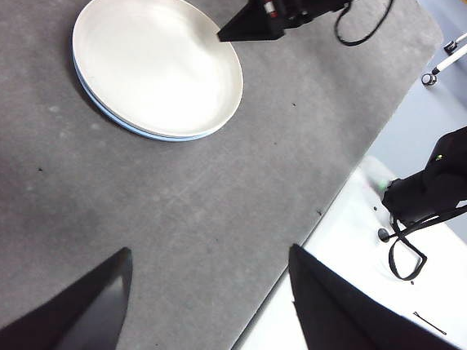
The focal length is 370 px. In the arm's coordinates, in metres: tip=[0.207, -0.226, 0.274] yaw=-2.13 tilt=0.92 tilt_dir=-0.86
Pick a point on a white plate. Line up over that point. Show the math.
White plate: at (157, 61)
Where the gripper would land: (114, 330)
Offset right in the image ~ 0.013 m
Offset up in the image ~ 0.304 m
Image right, in the arm's axes = (cos(yaw), sin(yaw)) = (cos(-2.13), sin(-2.13)) = (-0.531, -0.848)
Image up, in the arm's axes = (-sin(yaw), cos(yaw)) = (0.848, -0.531)
Move = offset right * image right + offset up * image up = 0.013 * (-0.531, -0.848) + 0.304 * (0.848, -0.531) = (0.251, -0.172) m
Target = tip + move = (0.207, -0.226) + (0.251, -0.172) = (0.458, -0.398) m
Length of the move = sqrt(0.251**2 + (-0.172)**2) = 0.304 m
Lined up before the move (within 0.02 m)? 0.304 >= 0.02, so no
